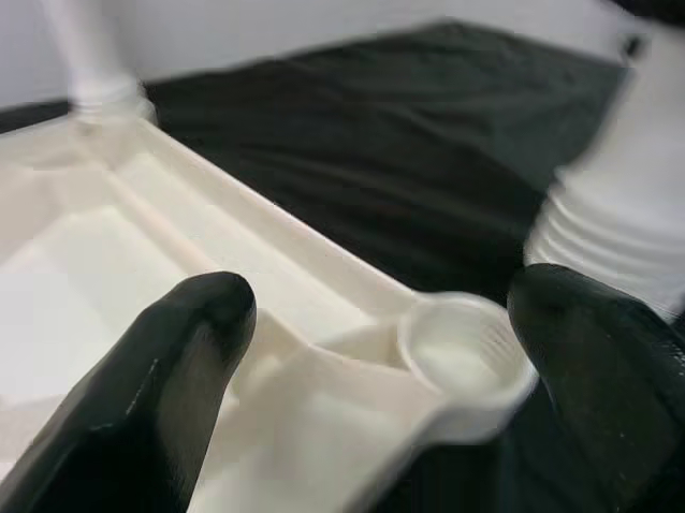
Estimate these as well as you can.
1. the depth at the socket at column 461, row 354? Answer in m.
0.211 meters
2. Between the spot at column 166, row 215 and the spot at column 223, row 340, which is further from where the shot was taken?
The spot at column 166, row 215
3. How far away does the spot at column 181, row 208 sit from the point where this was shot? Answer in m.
0.311 meters
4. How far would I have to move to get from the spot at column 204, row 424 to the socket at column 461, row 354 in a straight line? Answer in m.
0.161 meters
